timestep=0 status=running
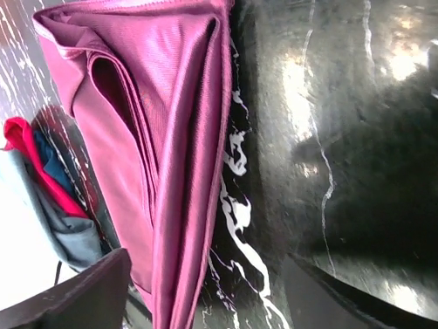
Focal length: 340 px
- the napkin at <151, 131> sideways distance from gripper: 2.9 centimeters to the left
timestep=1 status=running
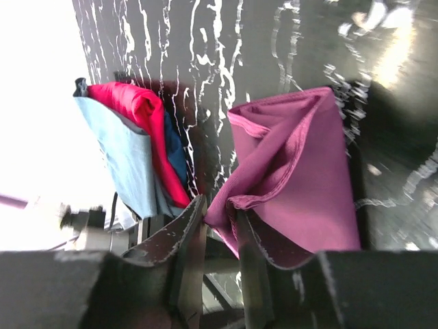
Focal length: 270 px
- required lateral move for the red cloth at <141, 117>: left
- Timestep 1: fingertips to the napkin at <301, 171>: 4.9 centimeters
